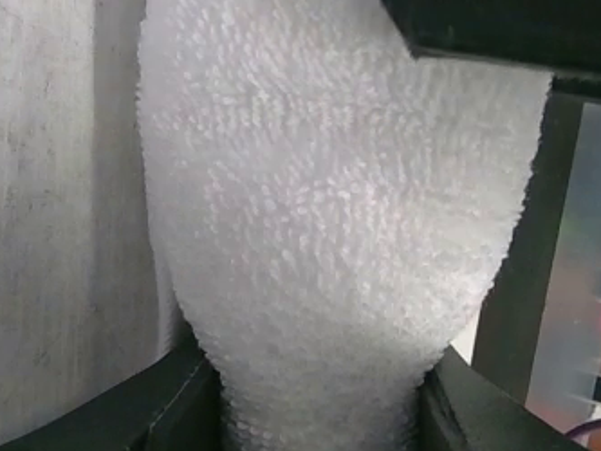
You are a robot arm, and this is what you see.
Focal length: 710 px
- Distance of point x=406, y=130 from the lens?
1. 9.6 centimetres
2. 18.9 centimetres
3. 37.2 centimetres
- 1
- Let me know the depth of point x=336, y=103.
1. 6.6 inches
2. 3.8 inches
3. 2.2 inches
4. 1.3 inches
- 2
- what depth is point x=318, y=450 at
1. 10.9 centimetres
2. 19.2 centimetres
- 1
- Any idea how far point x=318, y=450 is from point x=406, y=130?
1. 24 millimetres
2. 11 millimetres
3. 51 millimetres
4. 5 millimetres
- 3
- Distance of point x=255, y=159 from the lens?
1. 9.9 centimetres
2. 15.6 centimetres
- 1
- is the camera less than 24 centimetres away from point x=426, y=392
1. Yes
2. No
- 1
